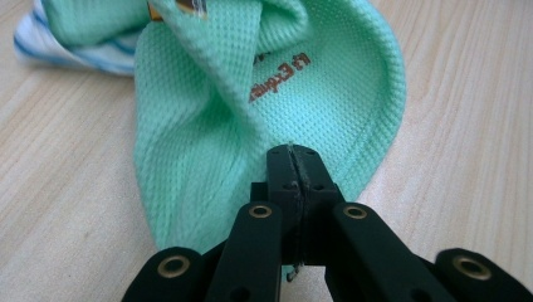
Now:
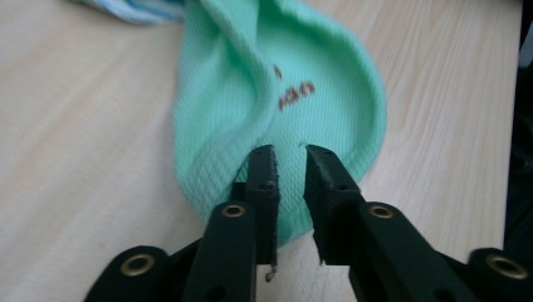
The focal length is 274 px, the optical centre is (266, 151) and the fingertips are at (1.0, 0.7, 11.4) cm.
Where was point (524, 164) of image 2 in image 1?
out of view
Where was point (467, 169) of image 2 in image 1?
[498, 141]
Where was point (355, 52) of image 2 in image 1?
[365, 18]
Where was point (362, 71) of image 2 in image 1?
[375, 38]
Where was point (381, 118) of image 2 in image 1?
[401, 85]
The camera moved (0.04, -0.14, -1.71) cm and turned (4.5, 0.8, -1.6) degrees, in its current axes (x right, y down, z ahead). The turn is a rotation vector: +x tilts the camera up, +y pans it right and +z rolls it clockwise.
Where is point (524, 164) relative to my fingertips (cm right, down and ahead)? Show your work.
Match in image 1: out of view, so can't triangulate
Depth ≈ 21.7 cm
Right of the camera ≈ 20.7 cm
Down from the camera ≈ 1.0 cm
Offset = (right, down, depth) - fingertips = (20.7, 1.0, 21.7) - (1.0, 0.7, 11.4) = (19.7, 0.3, 10.3) cm
If I closed now, would that point be between the fingertips? no
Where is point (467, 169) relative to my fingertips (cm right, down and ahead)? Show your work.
Match in image 1: (498, 141)
Lens distortion: small
Without the rotation = (498, 141) rotated by (-4.5, -0.8, 1.6) degrees = (492, 169)
Parallax in x = 492 - 467 = 25 px
Pixels from centre = 492 - 266 = 226 px
Depth = (focal length × move right - pixels from centre × move ahead) / parallax = (274 × 0.04 - 226 × (-1.71)) / 25 = (10.96 - (-386.46)) / 25 = 397.42 / 25 = 15.9 cm
Right of the camera = (x - centre x) × depth / focal length = (467 - 266) × 15.9 / 274 = 11.7 cm
Down from the camera = (y - centre y) × depth / focal length = (169 - 151) × 15.9 / 274 = 1.0 cm
Offset = (right, down, depth) - fingertips = (11.7, 1.0, 15.9) - (1.0, 0.7, 11.4) = (10.7, 0.3, 4.5) cm
If I closed now, would that point be between the fingertips? no
